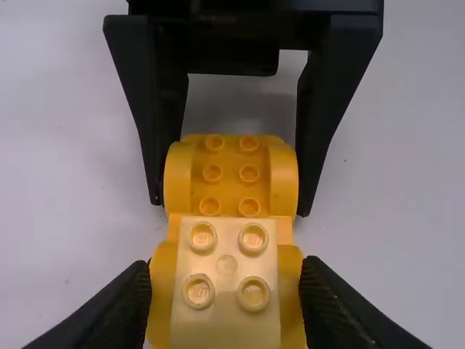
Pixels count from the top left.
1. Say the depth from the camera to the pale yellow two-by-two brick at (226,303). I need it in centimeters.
about 9.1 centimeters
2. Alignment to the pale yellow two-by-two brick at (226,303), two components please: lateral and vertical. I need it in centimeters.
left 0.0 centimeters, down 0.4 centimeters
